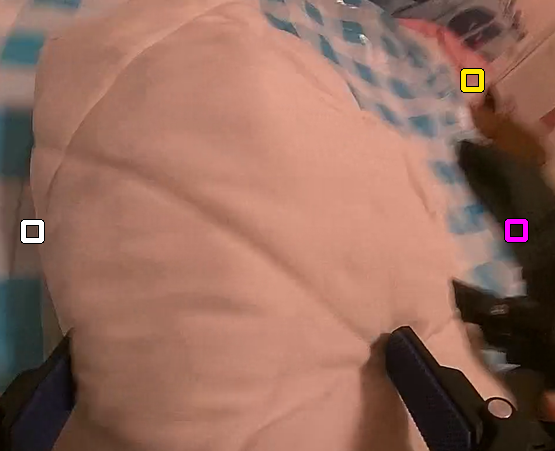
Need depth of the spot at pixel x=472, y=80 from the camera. about 1223 mm
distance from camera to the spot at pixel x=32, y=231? about 138 mm
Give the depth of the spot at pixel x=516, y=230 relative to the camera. about 656 mm
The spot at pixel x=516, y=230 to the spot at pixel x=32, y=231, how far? about 815 mm
